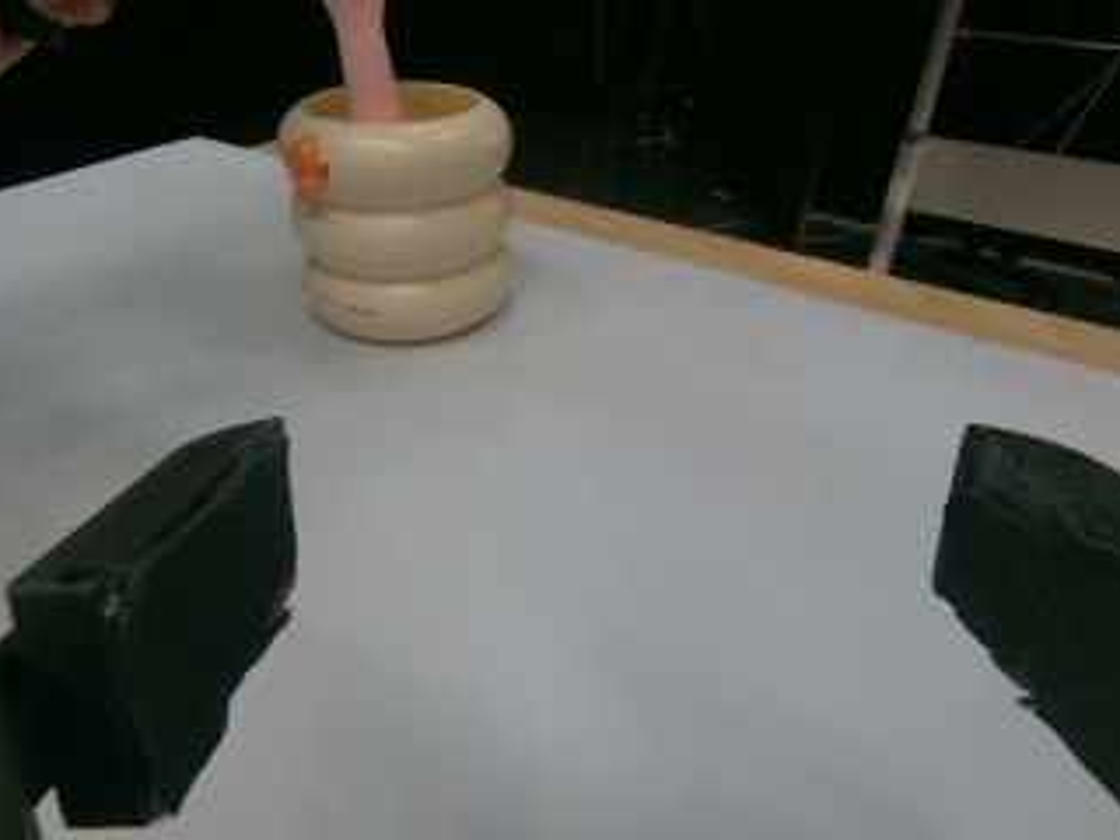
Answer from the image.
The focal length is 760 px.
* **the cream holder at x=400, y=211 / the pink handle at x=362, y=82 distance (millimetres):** 55
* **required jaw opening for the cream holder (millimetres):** 96
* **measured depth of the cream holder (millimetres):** 319
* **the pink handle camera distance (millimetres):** 315
